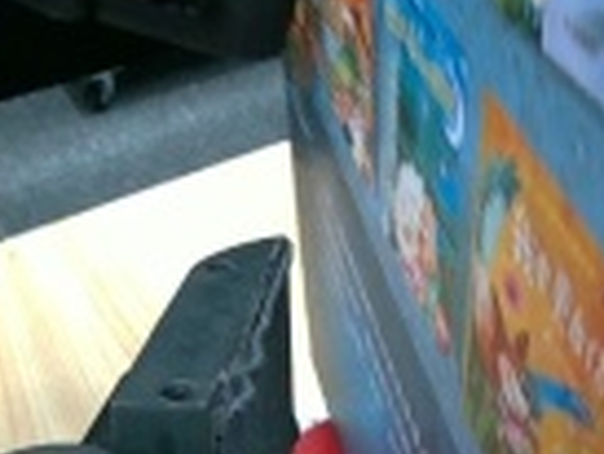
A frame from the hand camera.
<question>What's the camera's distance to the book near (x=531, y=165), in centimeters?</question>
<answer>7.5 cm</answer>
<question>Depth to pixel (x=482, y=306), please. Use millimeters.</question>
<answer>94 mm</answer>
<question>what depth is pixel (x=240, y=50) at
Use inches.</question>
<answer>8.1 in</answer>
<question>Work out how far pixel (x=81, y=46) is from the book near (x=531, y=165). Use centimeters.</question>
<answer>159.7 cm</answer>
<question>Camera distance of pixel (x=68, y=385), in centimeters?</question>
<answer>38.2 cm</answer>
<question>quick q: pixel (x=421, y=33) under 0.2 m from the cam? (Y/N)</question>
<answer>Y</answer>
